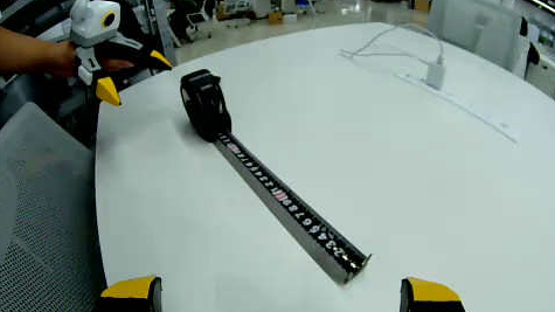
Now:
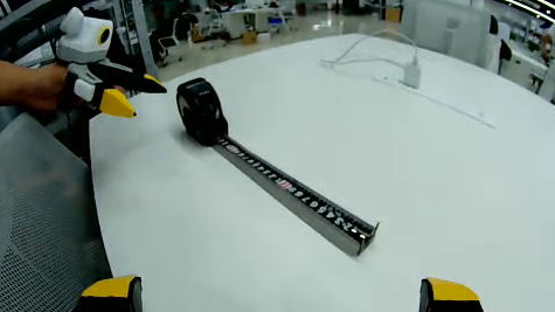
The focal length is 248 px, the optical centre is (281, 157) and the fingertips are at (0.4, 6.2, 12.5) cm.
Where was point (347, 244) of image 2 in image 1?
[336, 271]
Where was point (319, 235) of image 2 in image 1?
[309, 256]
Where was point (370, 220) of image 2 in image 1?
[362, 249]
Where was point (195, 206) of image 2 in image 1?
[189, 208]
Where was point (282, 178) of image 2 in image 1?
[278, 187]
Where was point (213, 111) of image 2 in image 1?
[215, 106]
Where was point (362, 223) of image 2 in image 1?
[355, 251]
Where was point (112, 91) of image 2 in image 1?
[104, 81]
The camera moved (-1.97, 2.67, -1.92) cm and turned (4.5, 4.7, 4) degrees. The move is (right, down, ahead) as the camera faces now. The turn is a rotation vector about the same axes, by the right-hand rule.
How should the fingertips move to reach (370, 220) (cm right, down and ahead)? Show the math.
Match in image 1: (362, 249)
Lens distortion: small
Corrected for the turn = (362, 249) rotated by (-4.5, -4.7, -4) degrees = (349, 264)
Parallax in y = 264 - 220 = 44 px
Pixels from centre = 264 - 157 = 107 px
Depth = (focal length × move down - pixels from centre × move ahead) / parallax = (248 × 2.67 - 107 × (-1.92)) / 44 = (662.16 - (-205.44)) / 44 = 867.6 / 44 = 19.7 cm
Right of the camera ≈ 7.7 cm
Down from the camera ≈ 5.3 cm
Offset = (right, down, depth) - fingertips = (7.7, 5.3, 19.7) - (0.4, 6.2, 12.5) = (7.3, -0.9, 7.2) cm
Between the fingers? no
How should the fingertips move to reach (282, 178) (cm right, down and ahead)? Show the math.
Match in image 1: (278, 187)
Lens distortion: small
Corrected for the turn = (278, 187) rotated by (-4.5, -4.7, -4) degrees = (260, 208)
Parallax in y = 208 - 178 = 30 px
Pixels from centre = 208 - 157 = 51 px
Depth = (focal length × move down - pixels from centre × move ahead) / parallax = (248 × 2.67 - 51 × (-1.92)) / 30 = (662.16 - (-97.92)) / 30 = 760.08 / 30 = 25.3 cm
Right of the camera = (x - centre x) × depth / focal length = (282 - 281) × 25.3 / 248 = 0.1 cm
Down from the camera = (y - centre y) × depth / focal length = (178 - 157) × 25.3 / 248 = 2.1 cm
Offset = (right, down, depth) - fingertips = (0.1, 2.1, 25.3) - (0.4, 6.2, 12.5) = (-0.3, -4.1, 12.8) cm
Between the fingers? no
